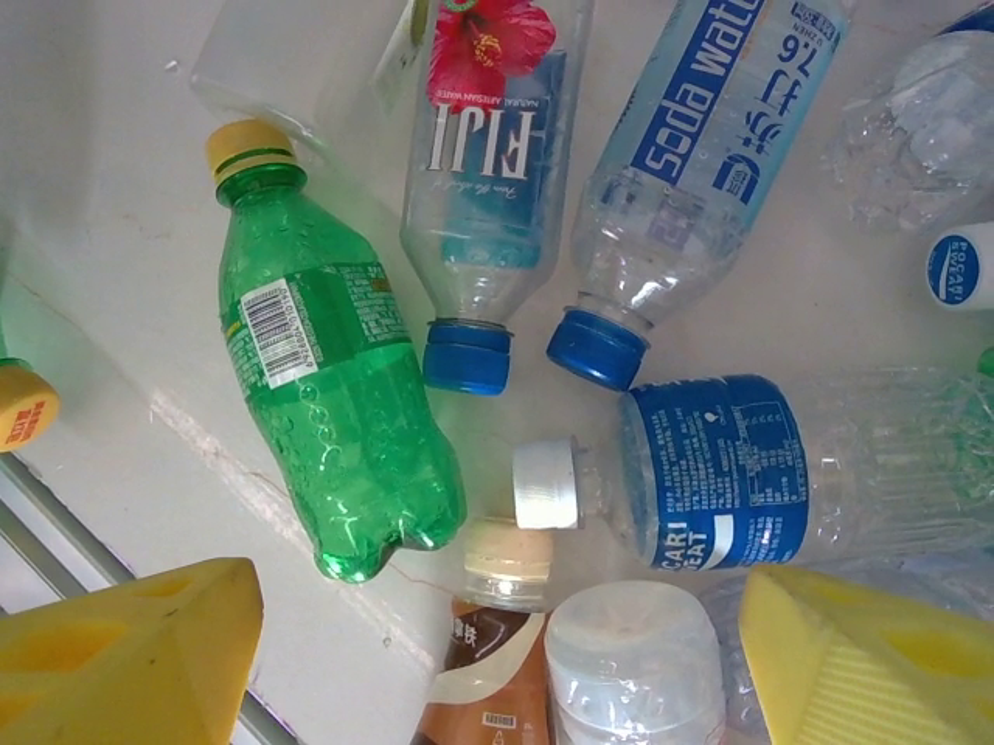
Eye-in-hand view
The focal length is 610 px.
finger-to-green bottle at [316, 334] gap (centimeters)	11.9
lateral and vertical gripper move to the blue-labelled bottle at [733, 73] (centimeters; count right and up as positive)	(7.3, 7.1)
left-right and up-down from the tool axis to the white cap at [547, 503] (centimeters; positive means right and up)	(1.5, -5.5)
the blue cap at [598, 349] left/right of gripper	right
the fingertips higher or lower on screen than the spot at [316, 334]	lower
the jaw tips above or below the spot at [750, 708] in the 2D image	above
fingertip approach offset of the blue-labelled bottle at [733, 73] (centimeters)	14.6
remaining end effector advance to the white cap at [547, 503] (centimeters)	9.0
